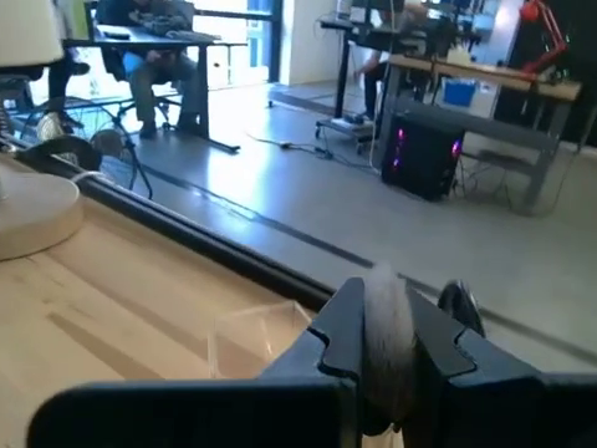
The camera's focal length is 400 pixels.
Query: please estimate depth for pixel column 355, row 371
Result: 6.0 centimetres from the camera.
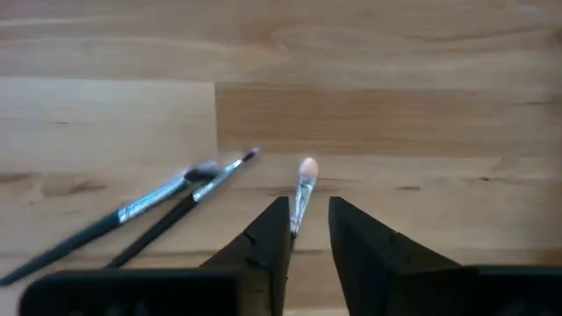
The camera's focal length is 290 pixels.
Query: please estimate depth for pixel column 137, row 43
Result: 11.6 centimetres from the camera.
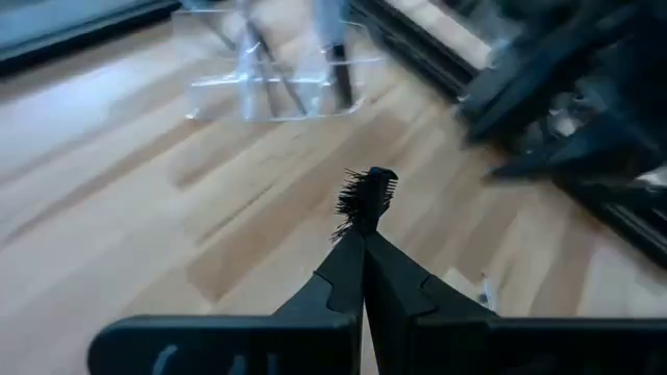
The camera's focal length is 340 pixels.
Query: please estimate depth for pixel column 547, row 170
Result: 20.6 centimetres from the camera.
